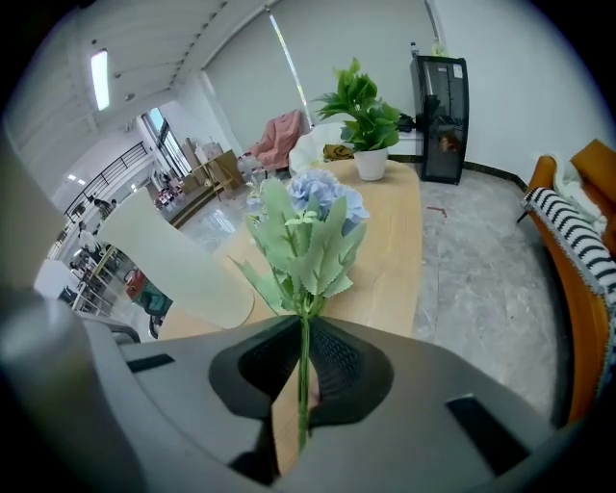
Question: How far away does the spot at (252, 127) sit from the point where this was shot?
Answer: about 215cm

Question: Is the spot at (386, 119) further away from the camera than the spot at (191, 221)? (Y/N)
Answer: N

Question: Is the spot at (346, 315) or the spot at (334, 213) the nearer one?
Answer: the spot at (334, 213)

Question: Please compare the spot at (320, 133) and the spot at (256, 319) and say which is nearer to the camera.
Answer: the spot at (256, 319)

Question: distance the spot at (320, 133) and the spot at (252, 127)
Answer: about 154cm

